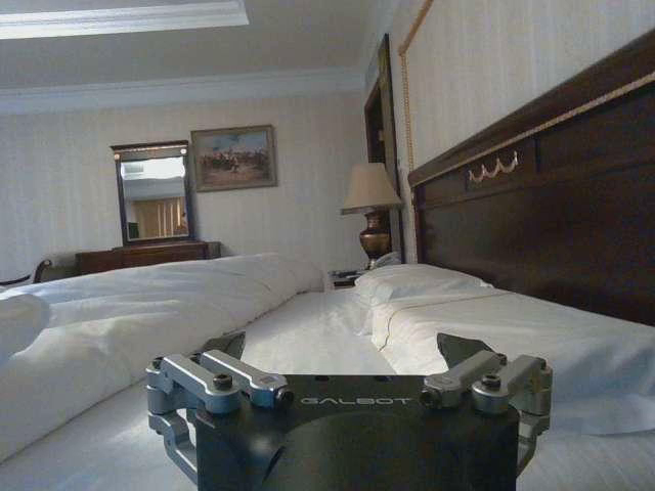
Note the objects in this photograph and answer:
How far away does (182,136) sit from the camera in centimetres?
392.2

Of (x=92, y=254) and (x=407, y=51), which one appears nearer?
(x=407, y=51)

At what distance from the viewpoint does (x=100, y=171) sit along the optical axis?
3.902m

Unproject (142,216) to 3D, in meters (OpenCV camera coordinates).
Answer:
(-1.732, -0.316, 3.905)

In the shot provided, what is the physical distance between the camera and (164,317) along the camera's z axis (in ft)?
3.379

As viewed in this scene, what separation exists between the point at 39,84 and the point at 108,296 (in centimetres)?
375.7

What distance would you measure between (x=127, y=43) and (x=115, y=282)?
2.780m

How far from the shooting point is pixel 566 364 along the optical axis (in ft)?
1.820

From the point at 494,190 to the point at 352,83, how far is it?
3038mm

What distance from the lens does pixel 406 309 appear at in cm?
99.6

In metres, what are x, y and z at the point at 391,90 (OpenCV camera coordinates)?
(0.497, -1.113, 2.814)

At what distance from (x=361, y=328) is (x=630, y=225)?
0.748 meters

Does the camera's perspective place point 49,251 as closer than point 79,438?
No

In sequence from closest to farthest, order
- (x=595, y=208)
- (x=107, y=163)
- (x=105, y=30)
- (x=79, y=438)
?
1. (x=79, y=438)
2. (x=595, y=208)
3. (x=105, y=30)
4. (x=107, y=163)

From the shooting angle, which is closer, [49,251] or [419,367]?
[419,367]

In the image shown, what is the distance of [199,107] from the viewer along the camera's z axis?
3918mm

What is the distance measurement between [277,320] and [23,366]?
89.6cm

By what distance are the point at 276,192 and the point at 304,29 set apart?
1.477 metres

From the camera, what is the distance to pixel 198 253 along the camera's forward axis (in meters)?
3.483

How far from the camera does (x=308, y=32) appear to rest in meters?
3.185

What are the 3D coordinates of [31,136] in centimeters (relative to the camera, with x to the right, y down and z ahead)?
(-279.9, -108.7, 386.4)

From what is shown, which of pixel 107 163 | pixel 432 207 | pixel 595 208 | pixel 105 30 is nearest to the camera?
pixel 595 208

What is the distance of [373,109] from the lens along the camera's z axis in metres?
3.765
